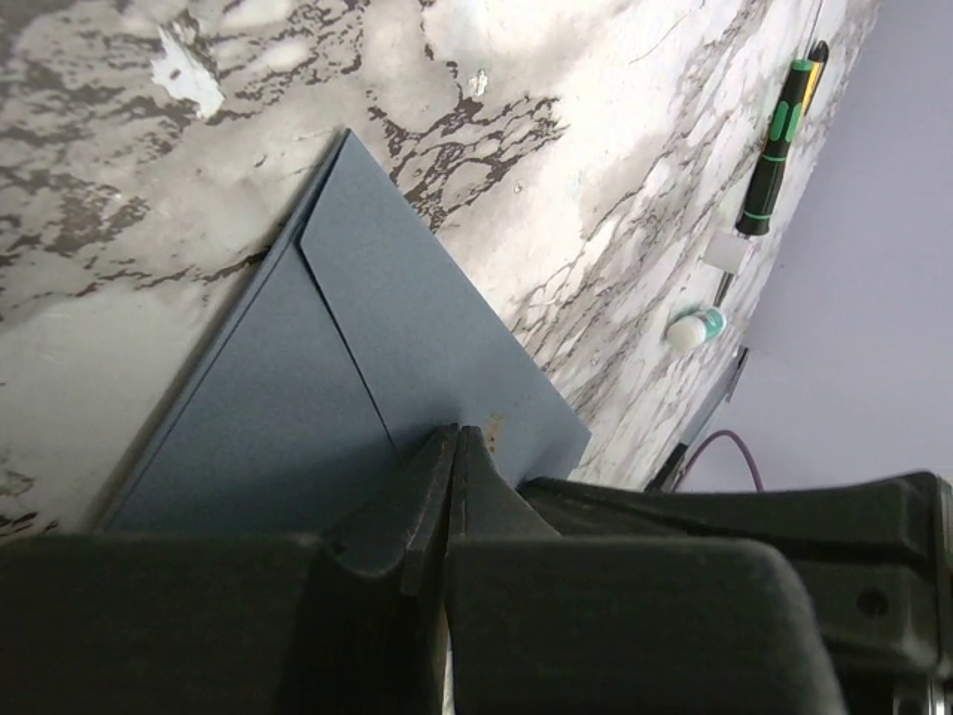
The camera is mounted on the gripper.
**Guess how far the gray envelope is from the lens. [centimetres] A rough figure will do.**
10

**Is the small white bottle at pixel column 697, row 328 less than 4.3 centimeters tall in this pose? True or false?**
True

